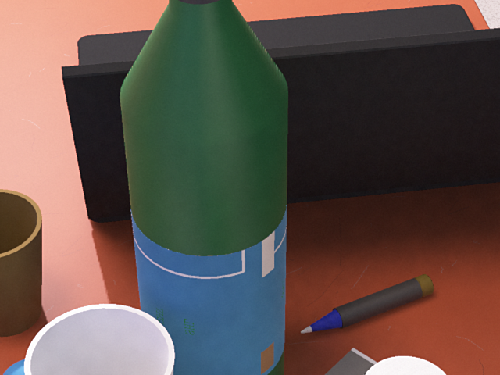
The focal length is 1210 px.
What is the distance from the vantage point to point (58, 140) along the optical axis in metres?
0.975

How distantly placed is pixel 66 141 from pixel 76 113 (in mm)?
240

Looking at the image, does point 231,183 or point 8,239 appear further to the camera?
point 8,239

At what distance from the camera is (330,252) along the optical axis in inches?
34.40

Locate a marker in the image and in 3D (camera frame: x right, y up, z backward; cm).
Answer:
(374, 304), at (8.4, -7.9, -81.7)

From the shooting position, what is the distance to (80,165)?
80.6 centimetres

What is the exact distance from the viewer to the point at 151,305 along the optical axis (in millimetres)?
699

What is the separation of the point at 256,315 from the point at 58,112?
37.5cm

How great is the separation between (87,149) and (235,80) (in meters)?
0.215

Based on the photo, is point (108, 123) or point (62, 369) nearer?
point (62, 369)

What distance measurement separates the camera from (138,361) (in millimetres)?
700

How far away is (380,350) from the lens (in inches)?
31.61

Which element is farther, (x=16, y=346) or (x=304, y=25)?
(x=304, y=25)

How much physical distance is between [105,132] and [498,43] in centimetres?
24.9

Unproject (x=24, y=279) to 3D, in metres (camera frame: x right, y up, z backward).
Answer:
(-0.146, -0.059, -0.783)

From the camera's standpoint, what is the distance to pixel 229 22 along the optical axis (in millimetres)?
592

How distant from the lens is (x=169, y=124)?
60.0 centimetres

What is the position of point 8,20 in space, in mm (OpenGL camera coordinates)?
(-221, 153, -1108)
